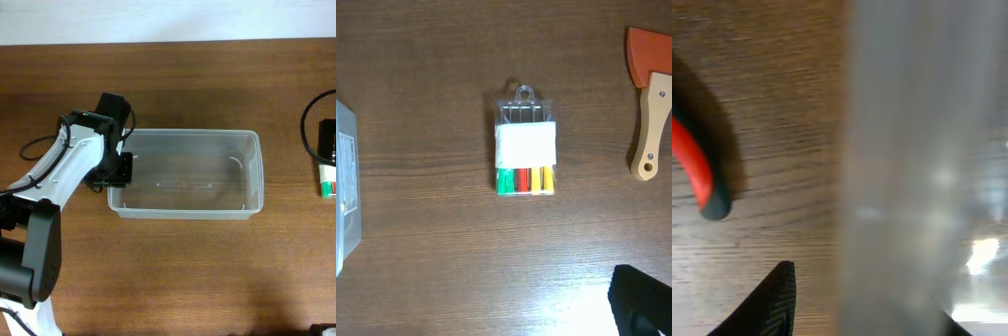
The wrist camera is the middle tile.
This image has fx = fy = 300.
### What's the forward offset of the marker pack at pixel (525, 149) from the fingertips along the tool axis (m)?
About 0.248m.

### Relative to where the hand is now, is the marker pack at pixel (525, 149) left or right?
Right.

